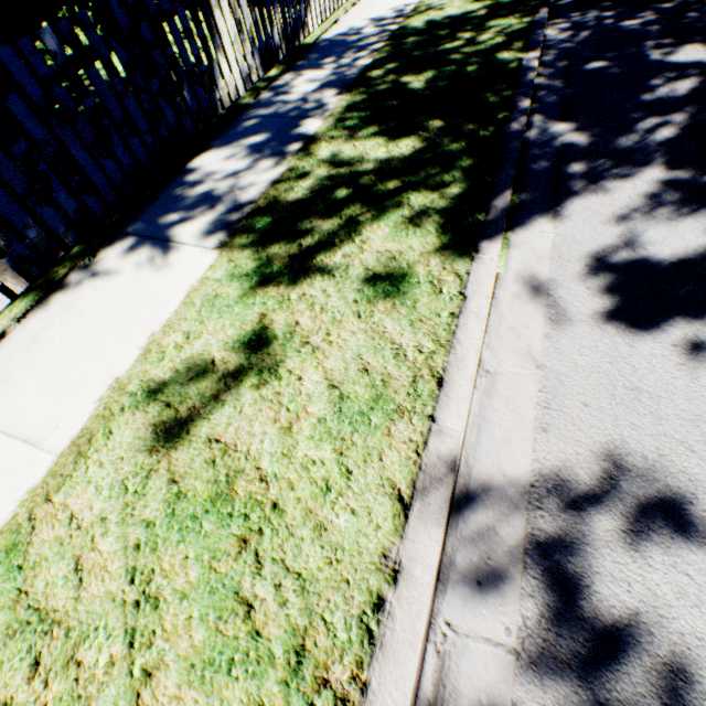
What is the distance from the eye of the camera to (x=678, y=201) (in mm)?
2760

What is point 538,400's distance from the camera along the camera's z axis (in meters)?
1.99

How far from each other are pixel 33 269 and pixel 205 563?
2902 mm

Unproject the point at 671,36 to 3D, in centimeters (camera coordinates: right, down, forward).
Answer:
(399, -397, 443)

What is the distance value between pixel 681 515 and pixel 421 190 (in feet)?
8.90

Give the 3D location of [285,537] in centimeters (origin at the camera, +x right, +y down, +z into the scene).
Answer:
(-31, 85, 163)

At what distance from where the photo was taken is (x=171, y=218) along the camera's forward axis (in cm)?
320

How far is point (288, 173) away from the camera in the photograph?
134 inches

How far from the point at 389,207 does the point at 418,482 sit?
2204mm

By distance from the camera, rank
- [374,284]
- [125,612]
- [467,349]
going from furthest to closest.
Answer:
[374,284], [467,349], [125,612]

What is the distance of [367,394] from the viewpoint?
2.00m

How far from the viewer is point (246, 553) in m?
1.62

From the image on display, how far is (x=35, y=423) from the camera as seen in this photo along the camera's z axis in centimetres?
214

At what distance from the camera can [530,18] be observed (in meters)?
5.03

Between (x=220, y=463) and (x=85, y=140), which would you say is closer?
(x=220, y=463)

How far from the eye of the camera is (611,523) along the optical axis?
5.33 feet

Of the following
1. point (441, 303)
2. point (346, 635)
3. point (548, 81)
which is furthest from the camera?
point (548, 81)

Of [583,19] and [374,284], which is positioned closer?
[374,284]

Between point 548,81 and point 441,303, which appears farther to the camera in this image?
point 548,81

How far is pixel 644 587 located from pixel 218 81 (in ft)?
19.3

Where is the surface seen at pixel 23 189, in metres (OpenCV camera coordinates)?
(-2.57, -1.28, 2.75)

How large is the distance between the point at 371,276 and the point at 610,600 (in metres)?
2.11

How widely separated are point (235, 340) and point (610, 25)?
6.66 meters
